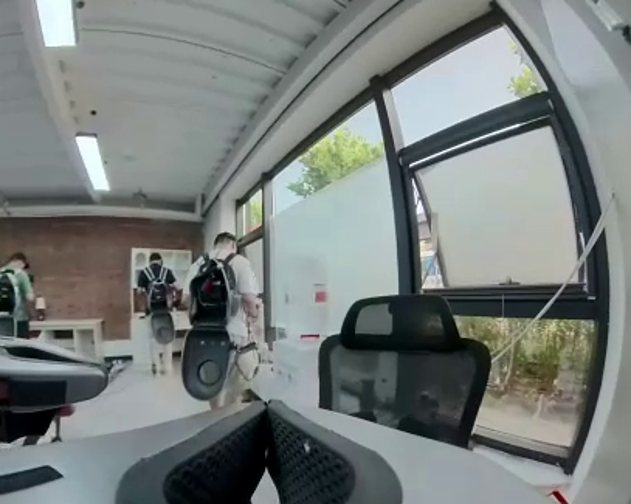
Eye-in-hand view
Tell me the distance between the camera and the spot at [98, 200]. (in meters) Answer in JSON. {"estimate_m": 2.86}
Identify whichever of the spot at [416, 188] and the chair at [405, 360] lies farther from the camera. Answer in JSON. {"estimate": "spot at [416, 188]"}
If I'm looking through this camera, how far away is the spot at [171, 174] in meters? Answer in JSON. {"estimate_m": 2.99}
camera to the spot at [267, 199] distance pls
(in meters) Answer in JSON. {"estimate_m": 2.74}
